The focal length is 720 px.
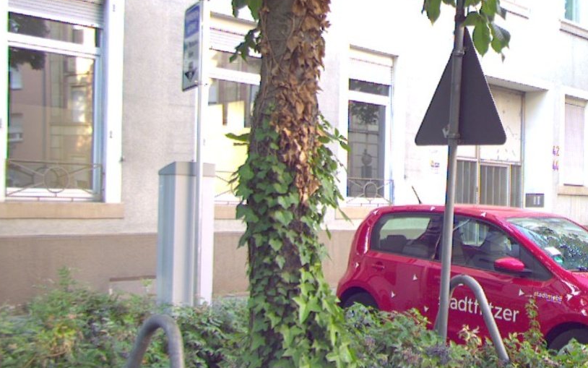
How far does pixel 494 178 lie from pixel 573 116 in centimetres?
223

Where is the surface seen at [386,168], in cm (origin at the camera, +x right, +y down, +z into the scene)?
(154, -25, 1178)

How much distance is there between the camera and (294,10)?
3317 millimetres

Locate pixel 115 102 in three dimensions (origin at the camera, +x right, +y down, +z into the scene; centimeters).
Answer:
(-206, -93, 910)

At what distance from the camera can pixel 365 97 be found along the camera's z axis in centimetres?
1168

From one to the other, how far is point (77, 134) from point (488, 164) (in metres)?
8.27

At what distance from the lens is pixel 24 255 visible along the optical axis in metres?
8.41

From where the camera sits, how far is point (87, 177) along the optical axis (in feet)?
29.8

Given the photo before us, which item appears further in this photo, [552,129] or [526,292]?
[552,129]

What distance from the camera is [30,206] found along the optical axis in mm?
8478

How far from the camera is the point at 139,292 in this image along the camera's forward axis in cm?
598

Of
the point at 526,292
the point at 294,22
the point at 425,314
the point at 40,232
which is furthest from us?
the point at 40,232

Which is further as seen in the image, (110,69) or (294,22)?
(110,69)

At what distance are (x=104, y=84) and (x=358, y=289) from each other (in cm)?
401

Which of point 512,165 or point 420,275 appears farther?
point 512,165

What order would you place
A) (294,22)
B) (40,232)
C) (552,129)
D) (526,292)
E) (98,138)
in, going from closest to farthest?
(294,22), (526,292), (40,232), (98,138), (552,129)

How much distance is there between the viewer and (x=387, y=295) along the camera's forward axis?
22.1 ft

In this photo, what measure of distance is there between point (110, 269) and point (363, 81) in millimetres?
6523

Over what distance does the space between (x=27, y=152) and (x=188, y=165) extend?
28014 mm

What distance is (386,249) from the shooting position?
6.88m

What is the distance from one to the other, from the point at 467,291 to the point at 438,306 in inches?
15.0

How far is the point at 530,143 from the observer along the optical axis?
48.7 feet

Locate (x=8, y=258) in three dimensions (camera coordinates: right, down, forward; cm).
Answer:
(-298, 77, 829)
